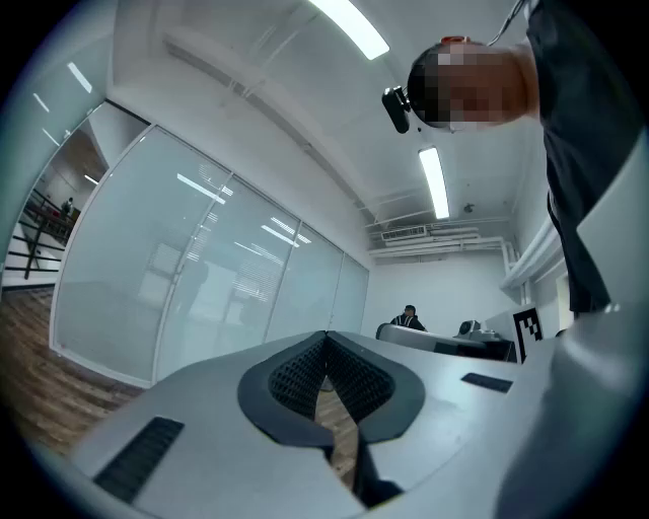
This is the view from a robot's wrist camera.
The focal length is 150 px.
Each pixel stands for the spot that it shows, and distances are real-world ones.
Point (366, 199) and point (395, 144) are 1.1 m apart.
The estimated distance from point (362, 216) to point (443, 286) is 2.1 m.
In camera coordinates, point (366, 199) has a depth of 2.5 m.
Comparing point (362, 216) with point (443, 286), the object at greater depth is point (362, 216).
Of the two, point (326, 306) and point (354, 270), the one nearest the camera is point (326, 306).
The photo places point (359, 306) at a depth of 2.8 m.
